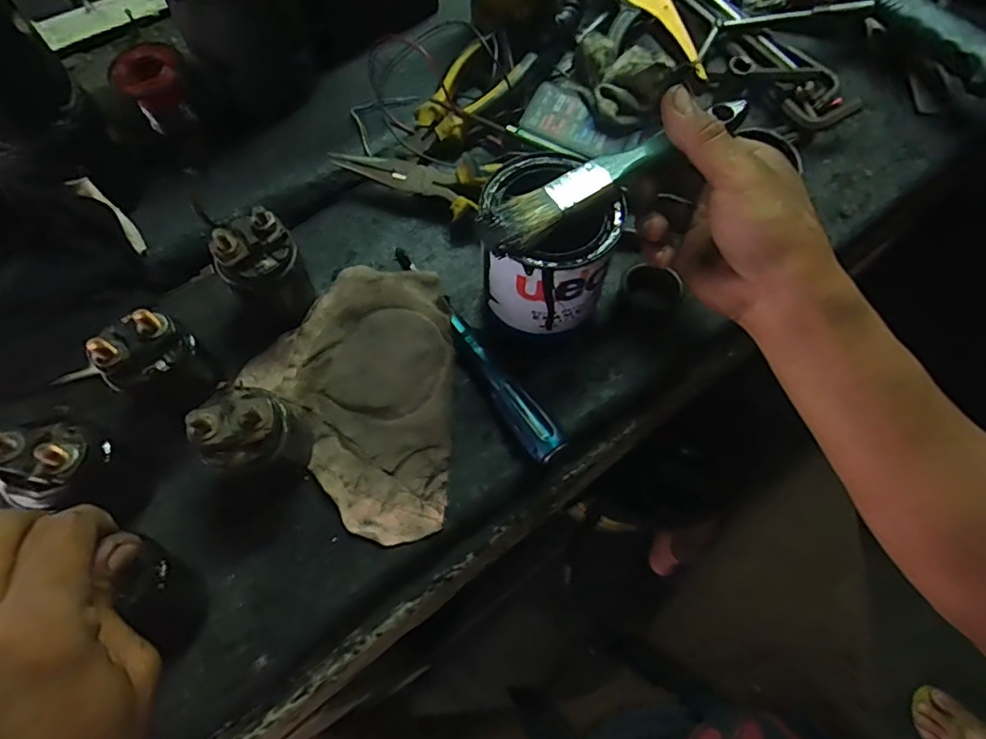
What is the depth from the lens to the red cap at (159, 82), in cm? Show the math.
Opposite edges: (126, 49), (196, 122)
True size across the line of sight ≈ 7.7 cm
Size in pixels = sqrt((196 - 126)^2 + (122 - 49)^2) = 101 px
Focal length ≈ 540 px
Distance = focal length * true size / size in pixels = 540 * 7.7 / 101 = 41.2 cm
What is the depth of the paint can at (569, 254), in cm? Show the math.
Opposite edges: (552, 154), (552, 341)
True size across the line of sight ≈ 12.0 cm
Size in pixels = 341 - 154 = 187 px
Distance = focal length * true size / size in pixels = 540 * 12.0 / 187 = 34.7 cm
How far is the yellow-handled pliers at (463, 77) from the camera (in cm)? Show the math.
Opposite edges: (430, 151), (527, 54)
True size across the line of sight ≈ 11.2 cm
Size in pixels = sqrt((527 - 430)^2 + (151 - 54)^2) = 137 px
Distance = focal length * true size / size in pixels = 540 * 11.2 / 137 = 44.1 cm
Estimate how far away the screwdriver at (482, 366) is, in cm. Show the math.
Opposite edges: (394, 255), (560, 450)
True size across the line of sight ≈ 17.6 cm
Size in pixels = sqrt((560 - 394)^2 + (450 - 255)^2) = 256 px
Distance = focal length * true size / size in pixels = 540 * 17.6 / 256 = 37.1 cm
